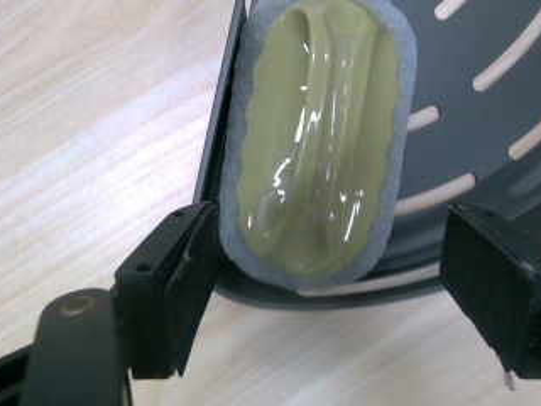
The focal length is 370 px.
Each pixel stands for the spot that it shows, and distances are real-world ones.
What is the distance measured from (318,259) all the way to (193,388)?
0.111 m

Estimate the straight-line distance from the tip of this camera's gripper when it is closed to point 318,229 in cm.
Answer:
3.6

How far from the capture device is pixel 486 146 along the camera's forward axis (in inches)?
7.20

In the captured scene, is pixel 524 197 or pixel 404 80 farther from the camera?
pixel 524 197

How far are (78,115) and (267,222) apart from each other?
0.110 metres

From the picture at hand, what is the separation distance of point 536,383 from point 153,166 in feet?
0.802

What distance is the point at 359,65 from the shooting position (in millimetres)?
140

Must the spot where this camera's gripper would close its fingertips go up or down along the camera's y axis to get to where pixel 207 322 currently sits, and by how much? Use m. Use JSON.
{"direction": "down", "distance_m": 0.056}

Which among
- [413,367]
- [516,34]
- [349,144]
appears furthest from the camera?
[413,367]

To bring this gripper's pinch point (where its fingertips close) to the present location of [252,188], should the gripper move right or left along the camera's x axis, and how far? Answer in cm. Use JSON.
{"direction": "left", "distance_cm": 2.4}

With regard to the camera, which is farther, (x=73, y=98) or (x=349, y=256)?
(x=73, y=98)

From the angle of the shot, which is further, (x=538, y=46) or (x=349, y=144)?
(x=538, y=46)

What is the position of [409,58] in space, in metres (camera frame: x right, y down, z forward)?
(0.060, -0.063, 0.155)

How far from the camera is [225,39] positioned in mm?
178

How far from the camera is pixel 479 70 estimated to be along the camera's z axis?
0.585 feet

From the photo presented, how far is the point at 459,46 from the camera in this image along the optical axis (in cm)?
17.7

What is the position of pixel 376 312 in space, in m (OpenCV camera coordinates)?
(0.057, 0.059, 0.195)

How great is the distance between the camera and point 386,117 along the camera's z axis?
151mm

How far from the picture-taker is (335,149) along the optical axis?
0.144m

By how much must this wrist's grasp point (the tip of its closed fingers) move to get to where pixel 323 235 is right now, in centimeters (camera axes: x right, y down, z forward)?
(0.5, 0.6, 3.7)

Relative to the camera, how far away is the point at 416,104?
0.181 meters

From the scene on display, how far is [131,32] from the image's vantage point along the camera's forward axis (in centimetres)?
17.8

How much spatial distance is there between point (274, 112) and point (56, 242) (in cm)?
13.1

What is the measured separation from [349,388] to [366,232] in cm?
10.1

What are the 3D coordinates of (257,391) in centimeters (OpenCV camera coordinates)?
(-0.7, 10.4, 20.2)

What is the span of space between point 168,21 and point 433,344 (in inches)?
8.54

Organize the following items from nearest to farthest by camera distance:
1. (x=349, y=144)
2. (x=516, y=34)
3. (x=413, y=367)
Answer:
(x=349, y=144) < (x=516, y=34) < (x=413, y=367)
